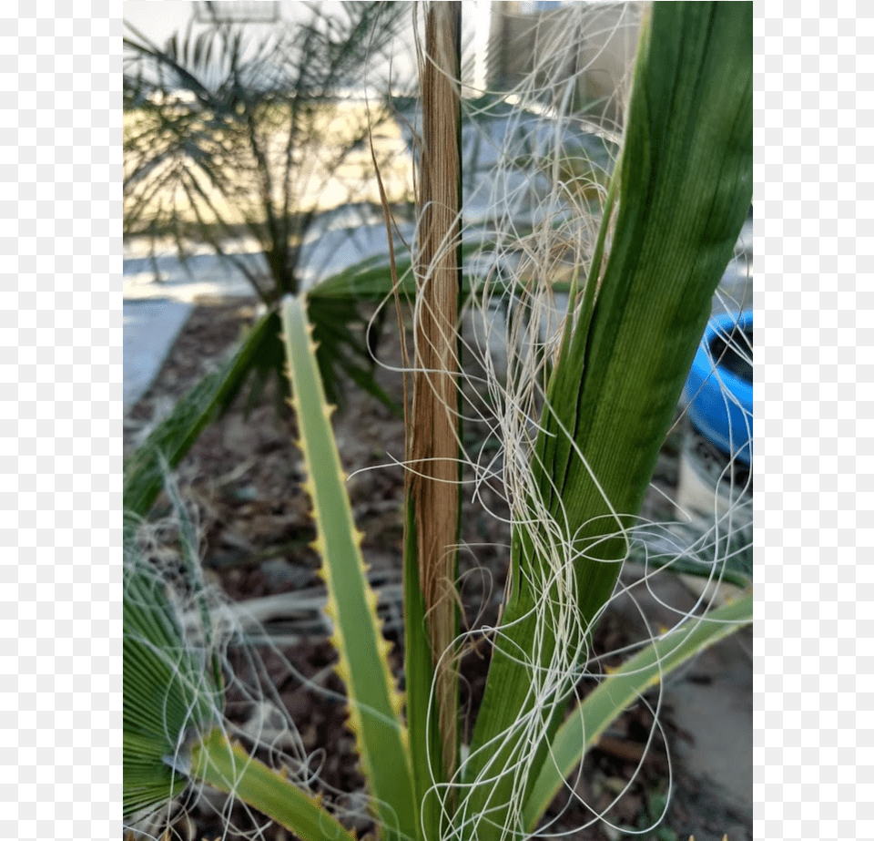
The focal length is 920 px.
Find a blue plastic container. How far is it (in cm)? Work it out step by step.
Position in the image: (723, 386)
Endpoints: (721, 315), (726, 454)
Size in the image = sqrt((726 - 721)^2 + (454 - 315)^2) = 139 px
Real size ≈ 18.0 cm
Depth = focal length * real size / size in the image = 920 * 18.0 / 139 = 119.1 cm
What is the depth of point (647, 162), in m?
0.847
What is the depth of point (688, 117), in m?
0.842
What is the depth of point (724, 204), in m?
0.860
